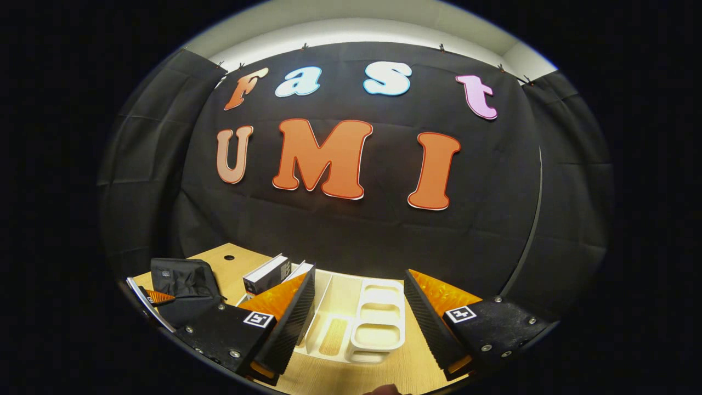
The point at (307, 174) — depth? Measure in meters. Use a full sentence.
The z-distance from the camera to the point at (307, 174) is 0.601 meters.

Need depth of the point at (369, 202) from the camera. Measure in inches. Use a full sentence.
Along the camera's viewing axis, the point at (369, 202) is 23.5 inches out.

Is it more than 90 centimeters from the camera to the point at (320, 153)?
no

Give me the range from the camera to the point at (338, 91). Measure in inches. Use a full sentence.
Along the camera's viewing axis, the point at (338, 91) is 20.6 inches out.

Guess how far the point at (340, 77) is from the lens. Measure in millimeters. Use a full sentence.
Seen from the camera, the point at (340, 77) lies at a depth of 511 millimeters.

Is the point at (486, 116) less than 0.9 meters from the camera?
yes

